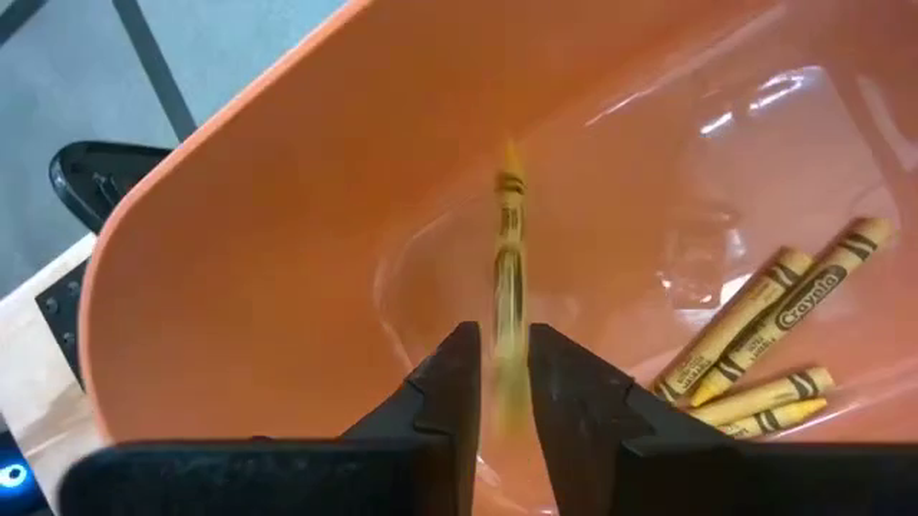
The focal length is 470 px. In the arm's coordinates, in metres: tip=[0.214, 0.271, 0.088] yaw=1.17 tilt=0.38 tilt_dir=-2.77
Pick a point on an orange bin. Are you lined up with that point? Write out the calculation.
Orange bin: pixel (274, 244)
Spot straight below the gripper: (545, 292)
Gap right in the picture ≈ -0.077 m
Gap up in the picture ≈ 0.023 m
Picture right, in the arm's axes = (cos(yaw), sin(yaw)) = (cos(1.17), sin(1.17)) = (0.390, 0.921)
Picture up, in the arm's axes = (-sin(yaw), cos(yaw)) = (-0.921, 0.390)
Move = gap right × picture right + gap up × picture up = -0.077 × (0.390, 0.921) + 0.023 × (-0.921, 0.390) = (-0.051, -0.062) m
Target = tip + move = (0.214, 0.271) + (-0.051, -0.062) = (0.163, 0.209) m
Distance to move = √((-0.051)² + (-0.062)²) = 0.080 m
Lined up (within 0.02 m)? 0.080 ≥ 0.02, so no
